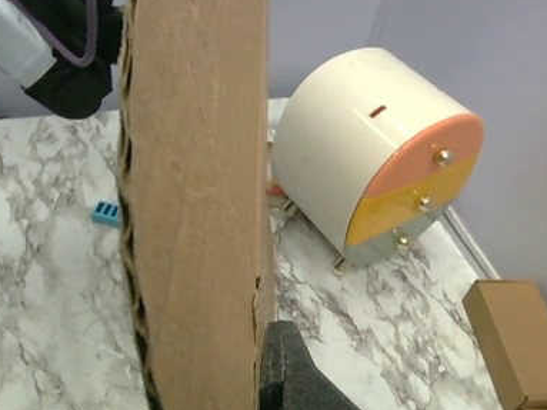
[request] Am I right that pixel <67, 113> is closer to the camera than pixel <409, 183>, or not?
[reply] yes
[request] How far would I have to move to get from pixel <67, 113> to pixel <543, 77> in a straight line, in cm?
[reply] 59.4
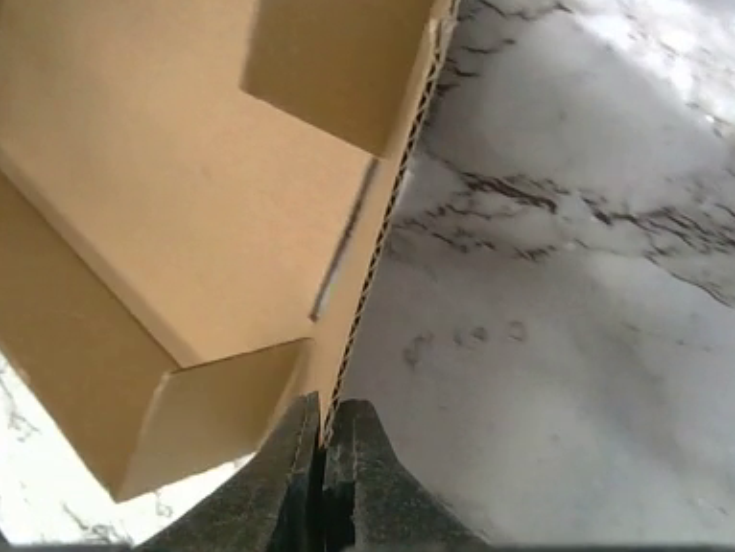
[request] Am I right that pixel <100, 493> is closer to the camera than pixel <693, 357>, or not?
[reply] no
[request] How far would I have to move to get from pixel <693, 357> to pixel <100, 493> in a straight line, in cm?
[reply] 27.3
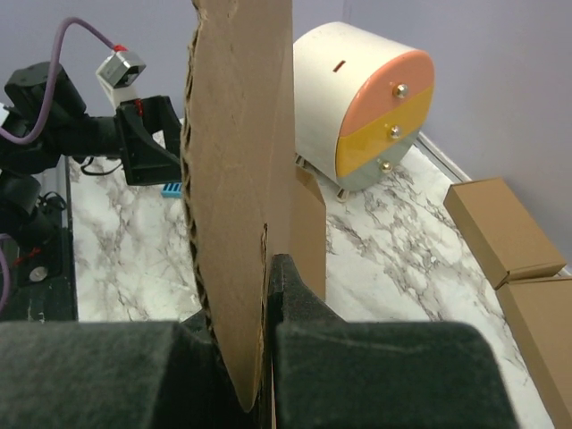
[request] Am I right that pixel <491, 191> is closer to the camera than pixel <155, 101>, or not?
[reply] no
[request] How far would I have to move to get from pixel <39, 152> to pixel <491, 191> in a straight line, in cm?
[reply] 68.8
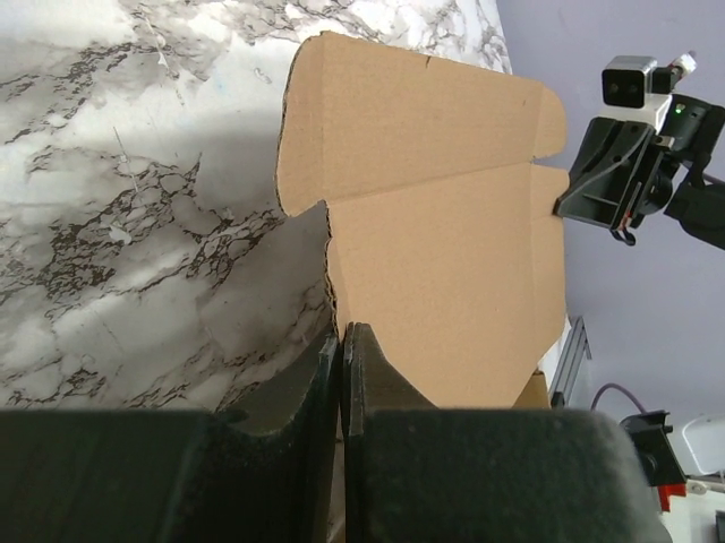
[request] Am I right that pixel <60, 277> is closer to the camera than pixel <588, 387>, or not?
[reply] yes
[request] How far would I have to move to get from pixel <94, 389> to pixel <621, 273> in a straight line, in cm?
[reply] 78.1
